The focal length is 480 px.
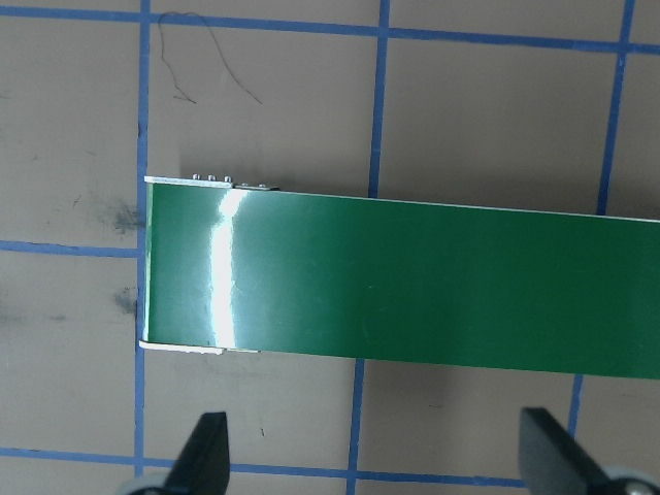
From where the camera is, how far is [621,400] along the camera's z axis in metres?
0.527

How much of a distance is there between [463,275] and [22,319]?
47.1 cm

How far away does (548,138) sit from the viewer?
1.623 ft

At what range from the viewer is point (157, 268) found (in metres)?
0.441

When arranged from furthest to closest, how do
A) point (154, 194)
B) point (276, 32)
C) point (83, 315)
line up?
point (83, 315) > point (276, 32) > point (154, 194)

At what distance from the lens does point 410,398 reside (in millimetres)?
528

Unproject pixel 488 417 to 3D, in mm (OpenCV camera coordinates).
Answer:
(169, 192, 530)

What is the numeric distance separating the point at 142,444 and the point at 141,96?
382mm

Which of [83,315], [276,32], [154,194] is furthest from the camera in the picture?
[83,315]

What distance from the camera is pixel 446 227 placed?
43.8cm

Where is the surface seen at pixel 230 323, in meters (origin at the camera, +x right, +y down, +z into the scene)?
(-0.099, 0.074, 0.447)

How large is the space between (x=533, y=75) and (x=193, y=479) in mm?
500

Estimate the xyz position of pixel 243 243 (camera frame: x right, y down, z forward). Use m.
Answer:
(-0.085, -0.001, 0.440)

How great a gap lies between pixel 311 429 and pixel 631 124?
0.472 m

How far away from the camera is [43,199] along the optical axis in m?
0.504

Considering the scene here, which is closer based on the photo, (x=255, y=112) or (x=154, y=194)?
(x=154, y=194)

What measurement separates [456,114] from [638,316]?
26.2cm

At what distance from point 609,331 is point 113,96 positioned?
54.3 centimetres

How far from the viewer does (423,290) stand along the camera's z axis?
0.444 meters

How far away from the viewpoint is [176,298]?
1.459 ft

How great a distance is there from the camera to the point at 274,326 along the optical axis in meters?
0.448

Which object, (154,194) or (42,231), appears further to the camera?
(42,231)
